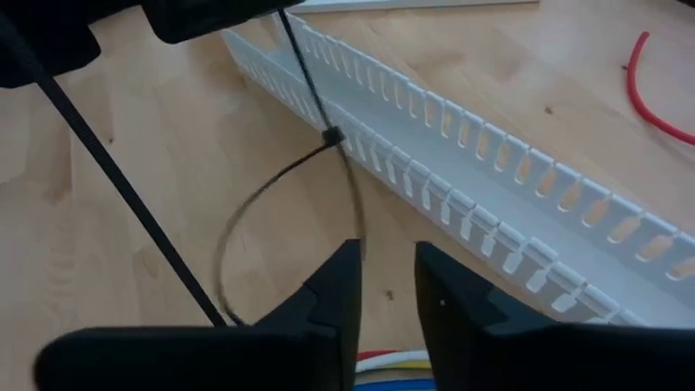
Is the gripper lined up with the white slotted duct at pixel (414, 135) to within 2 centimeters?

no

